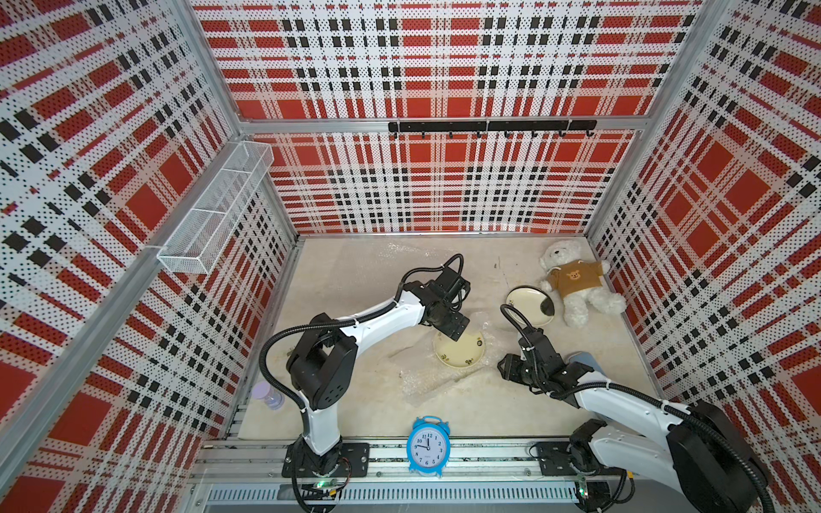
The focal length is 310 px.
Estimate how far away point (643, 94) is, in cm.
87.0
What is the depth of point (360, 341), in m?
0.498
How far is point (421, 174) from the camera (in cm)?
108.1
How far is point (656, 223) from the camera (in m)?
0.922
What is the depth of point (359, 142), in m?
0.980
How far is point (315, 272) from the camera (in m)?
1.125
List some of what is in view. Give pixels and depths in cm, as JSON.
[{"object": "white teddy bear brown shirt", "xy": [580, 283], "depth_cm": 99.8}, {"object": "black hook rail", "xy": [451, 126], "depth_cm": 89.3}]
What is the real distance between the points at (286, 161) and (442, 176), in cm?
51.8
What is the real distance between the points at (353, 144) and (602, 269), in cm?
87.5
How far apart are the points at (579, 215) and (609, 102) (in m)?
0.425
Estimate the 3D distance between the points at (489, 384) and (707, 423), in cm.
48.5
